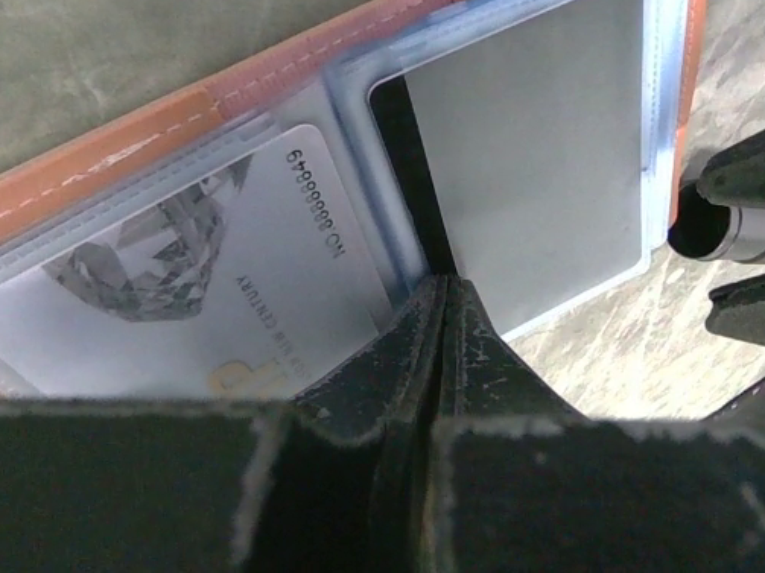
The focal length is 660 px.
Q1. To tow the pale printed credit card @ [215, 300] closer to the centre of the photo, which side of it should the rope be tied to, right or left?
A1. right

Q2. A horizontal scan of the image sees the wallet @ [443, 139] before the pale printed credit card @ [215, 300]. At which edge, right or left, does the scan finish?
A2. left

